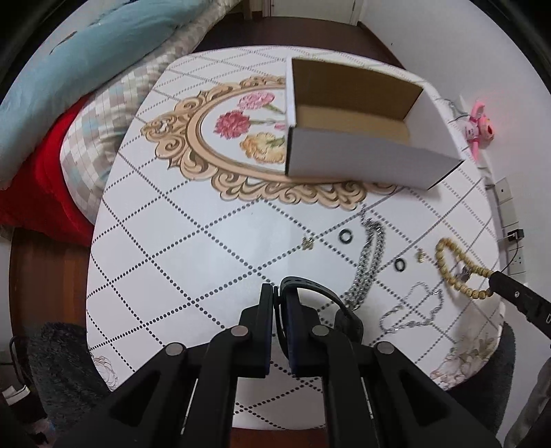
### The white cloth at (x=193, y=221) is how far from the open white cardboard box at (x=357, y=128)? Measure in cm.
Somewhere around 21.4 cm.

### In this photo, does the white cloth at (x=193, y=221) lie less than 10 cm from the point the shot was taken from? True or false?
False

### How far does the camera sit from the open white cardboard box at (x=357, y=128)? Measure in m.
The depth is 0.220 m.

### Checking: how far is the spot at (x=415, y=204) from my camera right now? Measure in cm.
Maybe 19.8 cm.

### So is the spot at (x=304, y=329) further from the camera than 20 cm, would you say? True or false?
False

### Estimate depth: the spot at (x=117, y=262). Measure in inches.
Roughly 6.9 in from the viewpoint.

